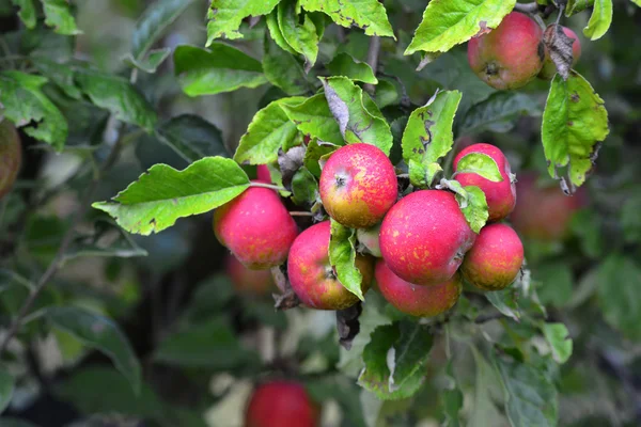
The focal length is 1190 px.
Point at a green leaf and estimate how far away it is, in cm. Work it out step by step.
Location: (175, 194)
Endpoints: (96, 208), (245, 173)
Apparent size = sqrt((245 - 96)^2 + (208 - 173)^2) = 153 px
Physical size: about 9.8 cm
Depth = focal length * physical size / apparent size = 1190 * 9.8 / 153 = 76.2 cm
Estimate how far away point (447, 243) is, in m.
0.686
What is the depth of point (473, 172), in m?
0.707
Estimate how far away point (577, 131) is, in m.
0.759
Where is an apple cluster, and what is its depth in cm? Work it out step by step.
Location: (385, 233)
Endpoints: (214, 228), (519, 239)
Apparent size = sqrt((519 - 214)^2 + (239 - 228)^2) = 305 px
Physical size: about 18.4 cm
Depth = focal length * physical size / apparent size = 1190 * 18.4 / 305 = 71.8 cm
